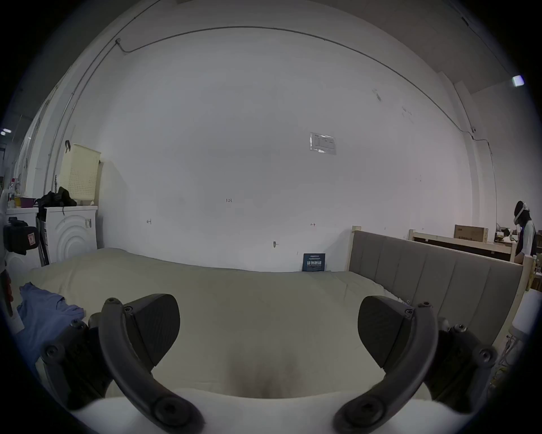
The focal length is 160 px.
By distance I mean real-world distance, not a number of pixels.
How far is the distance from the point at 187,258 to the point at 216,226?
0.340m

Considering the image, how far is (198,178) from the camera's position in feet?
3.443

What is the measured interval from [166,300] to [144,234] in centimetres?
133.7

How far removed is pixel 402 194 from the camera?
4.163 ft

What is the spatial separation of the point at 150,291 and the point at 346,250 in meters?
1.341

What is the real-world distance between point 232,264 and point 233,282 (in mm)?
270

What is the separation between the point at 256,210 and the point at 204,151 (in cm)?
57.8

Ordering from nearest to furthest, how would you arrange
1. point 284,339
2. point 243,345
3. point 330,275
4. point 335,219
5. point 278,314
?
point 243,345
point 284,339
point 278,314
point 330,275
point 335,219

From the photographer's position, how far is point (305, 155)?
3.718 feet

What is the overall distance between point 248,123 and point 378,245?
1.215 metres

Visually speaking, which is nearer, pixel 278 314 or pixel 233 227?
pixel 278 314

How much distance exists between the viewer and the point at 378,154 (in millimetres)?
1214

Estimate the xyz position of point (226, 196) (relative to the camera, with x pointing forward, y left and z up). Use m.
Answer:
(1.079, 0.311, 0.142)

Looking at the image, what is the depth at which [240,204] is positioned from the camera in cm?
109.3

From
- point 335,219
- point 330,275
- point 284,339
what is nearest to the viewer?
point 284,339

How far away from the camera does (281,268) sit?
113.9cm

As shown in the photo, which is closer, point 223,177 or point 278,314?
point 278,314

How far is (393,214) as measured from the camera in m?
1.257

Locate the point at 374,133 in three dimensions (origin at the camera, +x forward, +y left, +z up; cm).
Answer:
(120.5, -100.1, 80.5)

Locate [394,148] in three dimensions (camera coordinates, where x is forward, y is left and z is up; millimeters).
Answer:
(1241, -1282, 713)

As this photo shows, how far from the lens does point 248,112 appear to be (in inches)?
41.97

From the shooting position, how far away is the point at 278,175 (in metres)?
1.116

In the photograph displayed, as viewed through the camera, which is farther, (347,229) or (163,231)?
(347,229)
